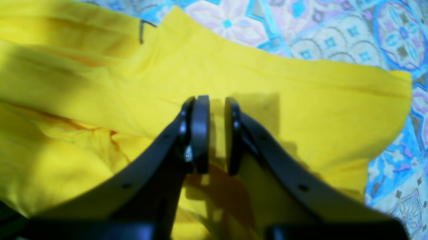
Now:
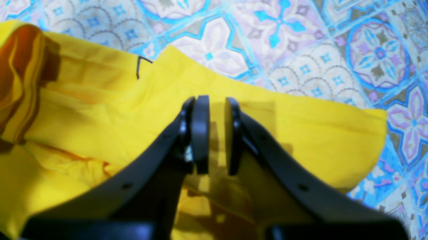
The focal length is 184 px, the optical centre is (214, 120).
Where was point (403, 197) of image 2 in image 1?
[418, 183]
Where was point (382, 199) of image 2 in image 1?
[399, 184]
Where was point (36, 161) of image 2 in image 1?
[38, 129]
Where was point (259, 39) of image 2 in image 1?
[282, 7]
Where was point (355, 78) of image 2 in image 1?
[382, 55]
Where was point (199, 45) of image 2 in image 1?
[216, 10]
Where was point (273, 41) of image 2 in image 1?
[296, 10]
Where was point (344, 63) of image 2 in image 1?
[372, 38]
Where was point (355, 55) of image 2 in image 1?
[382, 32]
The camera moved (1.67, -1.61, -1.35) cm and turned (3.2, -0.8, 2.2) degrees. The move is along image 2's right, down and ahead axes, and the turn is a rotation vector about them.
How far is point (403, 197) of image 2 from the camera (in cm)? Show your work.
Same point in image 1: (418, 183)
Lens distortion: too large to triangulate
Estimated depth ≈ 19.8 cm
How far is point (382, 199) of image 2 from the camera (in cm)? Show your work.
Same point in image 1: (399, 184)
Lens distortion: small
Corrected for the turn = (399, 184) rotated by (-3.2, 0.8, -2.2) degrees = (411, 189)
Parallax in x = 411 − 382 = 29 px
Pixels from centre = 411 − 214 = 197 px
Depth = (focal length × move right − pixels from centre × move ahead) / parallax = (184 × 1.67 − 197 × (-1.35)) / 29 = (307.28 − (-265.95)) / 29 = 573.23 / 29 = 19.8 cm
